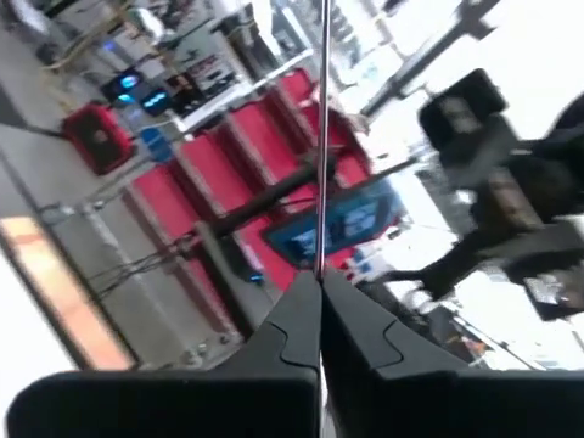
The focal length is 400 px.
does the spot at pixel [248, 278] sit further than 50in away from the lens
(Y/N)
N
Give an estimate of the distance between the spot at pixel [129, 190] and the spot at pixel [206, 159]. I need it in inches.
Close to 19.6in.
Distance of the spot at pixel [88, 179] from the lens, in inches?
Close to 110.6in.
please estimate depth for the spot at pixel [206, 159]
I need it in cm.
232.1cm, roughly.
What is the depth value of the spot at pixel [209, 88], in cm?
The depth is 364.0cm.
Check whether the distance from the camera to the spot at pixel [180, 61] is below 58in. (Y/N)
N
